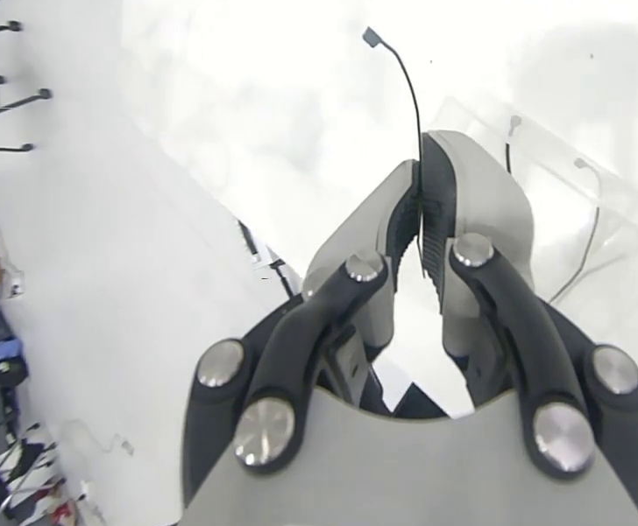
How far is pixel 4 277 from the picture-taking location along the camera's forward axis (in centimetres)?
442.2

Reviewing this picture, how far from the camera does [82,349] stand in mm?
3513

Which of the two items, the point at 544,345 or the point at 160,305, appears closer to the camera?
the point at 544,345

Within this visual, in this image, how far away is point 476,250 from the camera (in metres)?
0.076

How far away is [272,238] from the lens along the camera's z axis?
1.079ft

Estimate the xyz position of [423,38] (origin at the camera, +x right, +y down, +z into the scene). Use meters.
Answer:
(0.051, -0.114, 0.174)

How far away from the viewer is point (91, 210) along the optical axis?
8.495ft

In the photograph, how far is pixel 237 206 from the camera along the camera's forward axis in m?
0.346

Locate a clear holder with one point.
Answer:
(624, 216)

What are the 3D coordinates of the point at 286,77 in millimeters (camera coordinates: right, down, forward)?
(-23, -124, 254)

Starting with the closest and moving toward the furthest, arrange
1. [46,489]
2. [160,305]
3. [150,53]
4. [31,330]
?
[150,53] → [160,305] → [31,330] → [46,489]

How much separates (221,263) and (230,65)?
156.7 centimetres

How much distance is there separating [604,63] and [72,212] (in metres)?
3.096

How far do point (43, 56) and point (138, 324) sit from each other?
1.555 meters

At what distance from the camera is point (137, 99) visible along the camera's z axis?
0.397m

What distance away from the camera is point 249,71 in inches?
10.86

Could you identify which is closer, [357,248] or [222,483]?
[222,483]

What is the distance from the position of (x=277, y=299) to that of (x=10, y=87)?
245.9 cm
